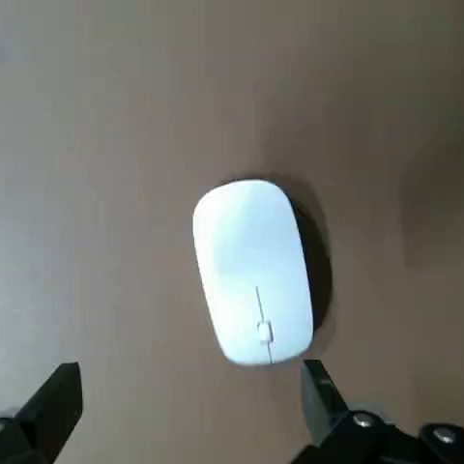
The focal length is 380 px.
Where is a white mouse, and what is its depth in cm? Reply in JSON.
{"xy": [245, 226], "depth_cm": 20.8}
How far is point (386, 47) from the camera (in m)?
0.20
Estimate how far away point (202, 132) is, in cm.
21.4
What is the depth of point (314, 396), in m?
0.12
